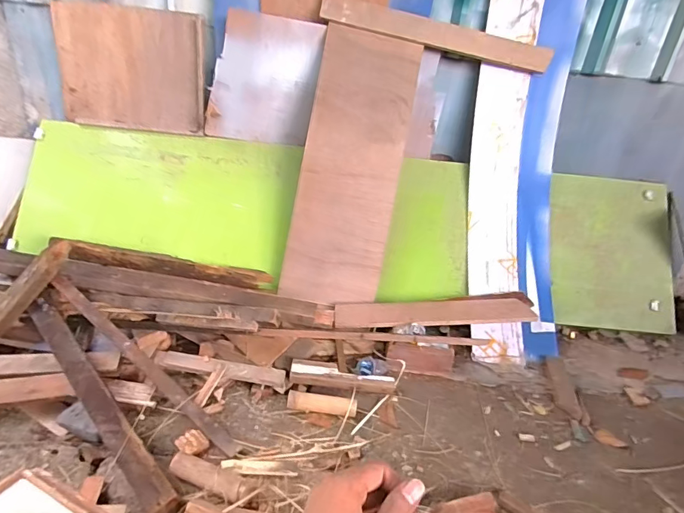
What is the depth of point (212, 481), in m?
0.912
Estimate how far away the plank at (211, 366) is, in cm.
122.9
